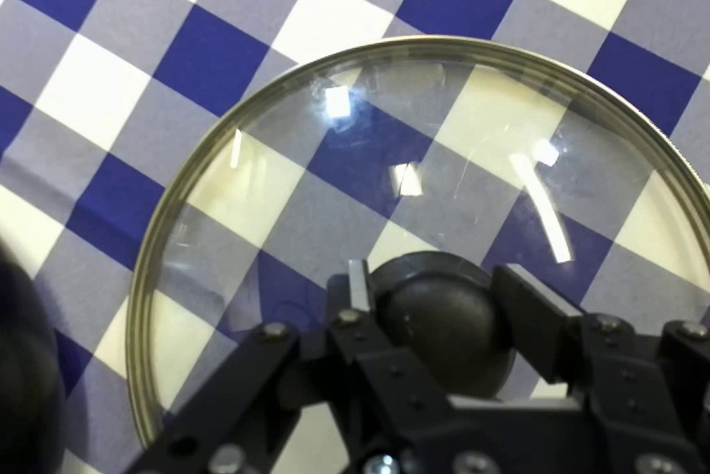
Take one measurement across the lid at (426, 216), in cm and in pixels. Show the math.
Real size ≈ 23.7 cm
Endpoints: (138, 261), (695, 175)
Size in the image = √((695 - 138)² + (261 - 175)²) = 564 px
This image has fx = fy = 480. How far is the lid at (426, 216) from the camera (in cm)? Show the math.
Distance from the camera = focal length × real size / size in the image = 480 × 23.7 / 564 = 20.2 cm
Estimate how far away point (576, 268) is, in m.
0.204
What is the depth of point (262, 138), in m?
0.217
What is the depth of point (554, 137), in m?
0.208
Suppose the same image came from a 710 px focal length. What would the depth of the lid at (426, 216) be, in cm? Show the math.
Distance from the camera = focal length × real size / size in the image = 710 × 23.7 / 564 = 29.8 cm
